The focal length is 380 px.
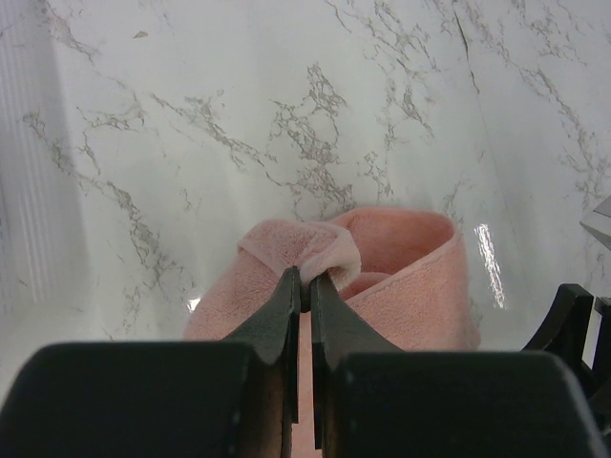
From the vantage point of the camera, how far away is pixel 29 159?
294 mm

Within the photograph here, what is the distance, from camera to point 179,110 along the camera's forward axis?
1.034 ft

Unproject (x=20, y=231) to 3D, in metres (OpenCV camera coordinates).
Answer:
(-0.226, 0.001, 0.288)

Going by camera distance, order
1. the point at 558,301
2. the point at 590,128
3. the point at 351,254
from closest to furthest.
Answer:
the point at 351,254, the point at 558,301, the point at 590,128

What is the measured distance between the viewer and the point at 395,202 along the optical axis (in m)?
0.34

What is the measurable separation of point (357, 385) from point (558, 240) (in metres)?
0.40

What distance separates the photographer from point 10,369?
278 mm

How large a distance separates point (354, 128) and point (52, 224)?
10.30 inches

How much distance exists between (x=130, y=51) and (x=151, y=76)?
28mm

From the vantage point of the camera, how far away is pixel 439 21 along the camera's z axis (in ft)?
1.18

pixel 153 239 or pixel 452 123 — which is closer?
pixel 153 239

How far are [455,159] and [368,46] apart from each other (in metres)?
0.13

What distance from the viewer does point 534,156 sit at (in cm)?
35.9

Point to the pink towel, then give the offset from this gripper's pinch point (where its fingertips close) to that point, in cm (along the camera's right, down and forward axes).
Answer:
[410, 277], offset (7.0, 1.3, 10.5)

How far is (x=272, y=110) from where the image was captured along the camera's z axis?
1.072 ft

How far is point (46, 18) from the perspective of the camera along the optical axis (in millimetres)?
307

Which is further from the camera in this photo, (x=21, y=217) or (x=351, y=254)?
(x=21, y=217)

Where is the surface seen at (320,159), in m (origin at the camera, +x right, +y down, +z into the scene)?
(0.008, -0.062, 0.328)
